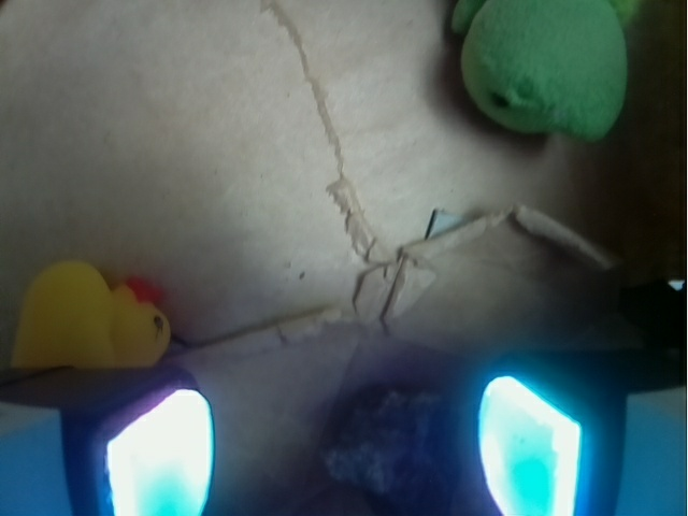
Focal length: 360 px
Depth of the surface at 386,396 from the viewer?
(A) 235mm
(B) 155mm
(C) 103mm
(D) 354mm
C
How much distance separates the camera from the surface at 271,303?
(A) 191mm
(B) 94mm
B
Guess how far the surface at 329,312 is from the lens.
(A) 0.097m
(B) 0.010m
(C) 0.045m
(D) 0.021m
A
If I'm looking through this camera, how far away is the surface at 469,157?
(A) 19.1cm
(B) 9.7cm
B
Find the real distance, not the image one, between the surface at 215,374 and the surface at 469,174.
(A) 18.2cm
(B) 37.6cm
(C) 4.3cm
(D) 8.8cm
D
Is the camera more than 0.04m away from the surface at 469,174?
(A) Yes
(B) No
A
